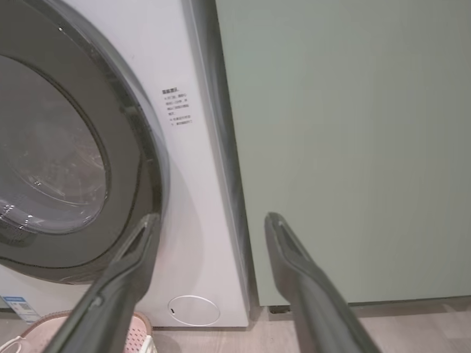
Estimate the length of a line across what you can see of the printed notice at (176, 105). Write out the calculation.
Real span ≈ 4.8 cm
Endpoints: (173, 87), (180, 125)
Span in pixels = √((180 − 173)² + (125 − 87)²) = 39 px
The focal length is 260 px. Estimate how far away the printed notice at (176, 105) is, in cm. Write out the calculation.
Distance from the camera = focal length × real span / span in pixels = 260 × 4.8 / 39 = 32.0 cm
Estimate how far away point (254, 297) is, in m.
0.627
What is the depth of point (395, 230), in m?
0.426
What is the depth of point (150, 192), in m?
0.378
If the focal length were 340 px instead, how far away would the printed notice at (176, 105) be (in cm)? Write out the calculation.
Distance from the camera = focal length × real span / span in pixels = 340 × 4.8 / 39 = 41.8 cm
